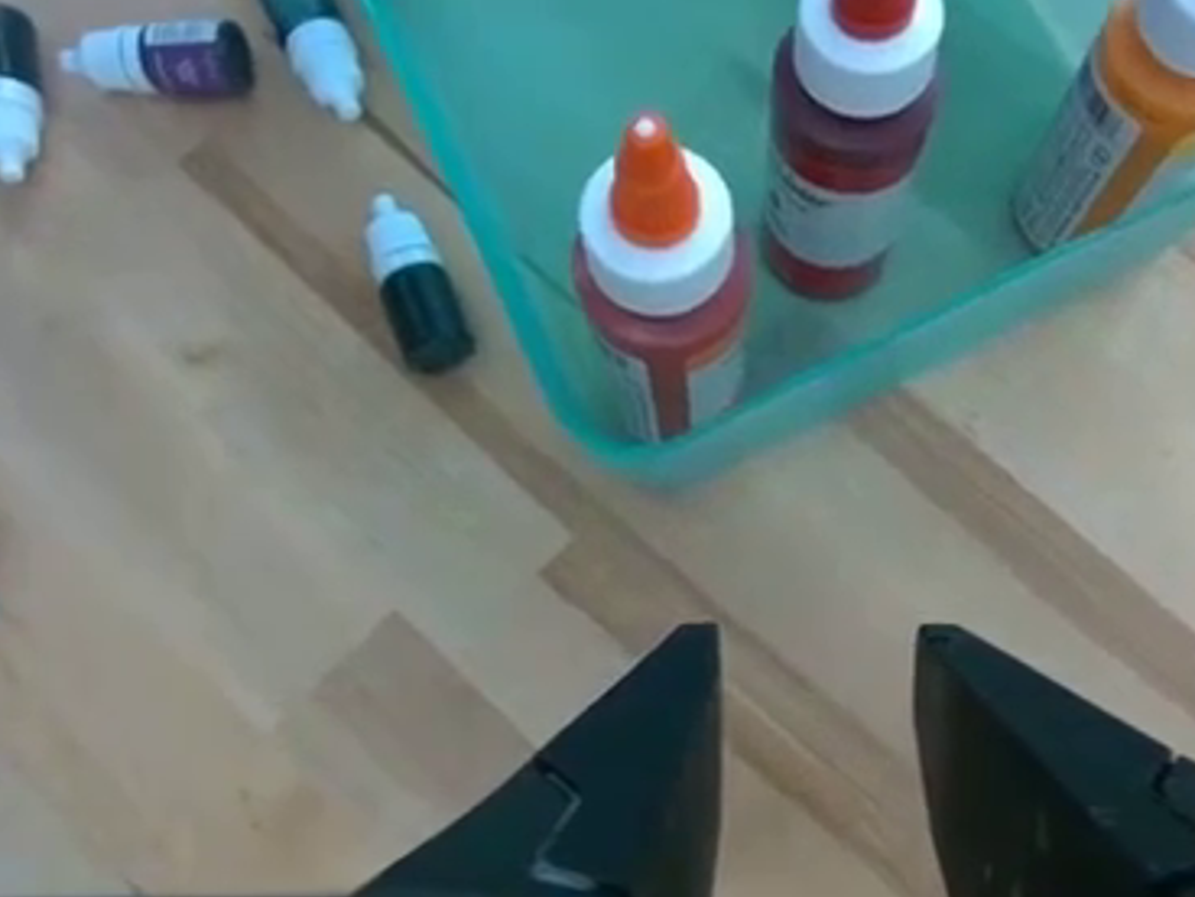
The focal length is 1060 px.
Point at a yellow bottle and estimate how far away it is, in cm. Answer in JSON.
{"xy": [1173, 73], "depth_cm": 21.2}
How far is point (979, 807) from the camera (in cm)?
9.2
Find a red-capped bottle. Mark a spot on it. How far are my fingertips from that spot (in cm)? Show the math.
Where the fingertips would meet: at (841, 684), depth ≈ 10.9 cm
Red-capped bottle: at (855, 63), depth ≈ 19.3 cm
Ahead = object depth − fingertip depth = 19.3 − 10.9 = 8.4 cm
Right of the fingertips ≈ 1.1 cm
Down from the fingertips ≈ -9.9 cm
Total distance = √(ahead² + right² + down²) = √(8.4² + 1.1² + (-9.9)²) = 13.0 cm
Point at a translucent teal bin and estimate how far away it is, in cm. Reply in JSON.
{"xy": [560, 24], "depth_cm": 30.2}
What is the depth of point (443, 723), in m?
0.258
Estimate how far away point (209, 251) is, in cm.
28.5
